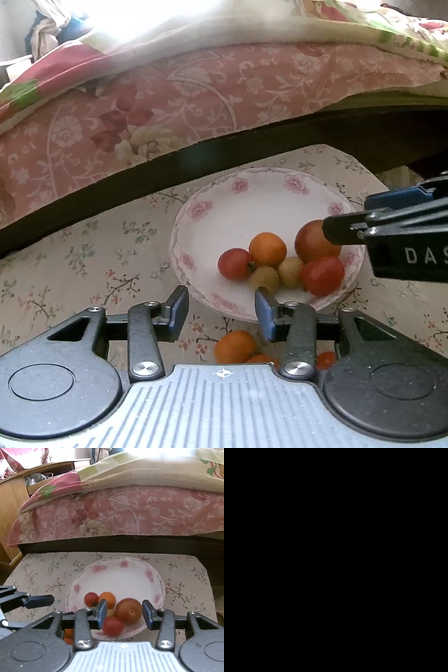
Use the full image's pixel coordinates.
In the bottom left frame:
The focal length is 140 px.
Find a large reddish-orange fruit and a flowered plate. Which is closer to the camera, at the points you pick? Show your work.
Large reddish-orange fruit: pixel (128, 610), depth ≈ 20.2 cm
Flowered plate: pixel (123, 571), depth ≈ 30.3 cm
Compare the depths: 20.2 < 30.3
Closer to the camera: large reddish-orange fruit
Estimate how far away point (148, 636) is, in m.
0.208
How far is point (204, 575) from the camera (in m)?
0.274
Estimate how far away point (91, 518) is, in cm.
32.6
